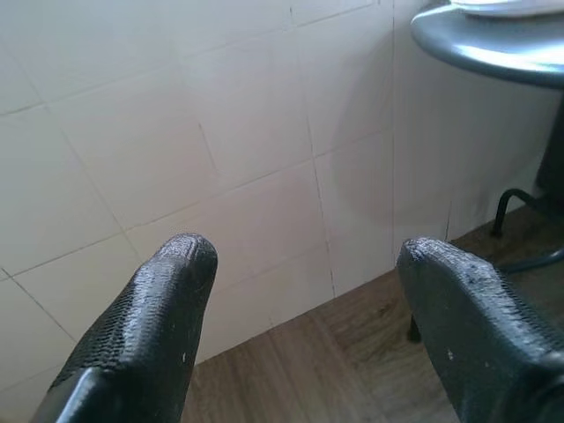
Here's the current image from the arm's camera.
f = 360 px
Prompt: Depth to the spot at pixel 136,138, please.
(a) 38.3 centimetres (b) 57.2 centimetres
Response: (b)

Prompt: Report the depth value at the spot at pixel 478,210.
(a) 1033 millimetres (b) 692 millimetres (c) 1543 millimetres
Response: (a)

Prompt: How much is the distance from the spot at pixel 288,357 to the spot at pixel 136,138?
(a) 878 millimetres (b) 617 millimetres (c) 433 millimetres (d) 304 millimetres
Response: (b)

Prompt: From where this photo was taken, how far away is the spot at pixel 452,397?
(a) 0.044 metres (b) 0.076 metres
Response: (b)

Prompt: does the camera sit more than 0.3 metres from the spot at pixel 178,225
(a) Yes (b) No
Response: (a)

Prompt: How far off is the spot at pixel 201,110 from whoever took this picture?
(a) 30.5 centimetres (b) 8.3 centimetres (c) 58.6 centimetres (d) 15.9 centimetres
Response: (c)

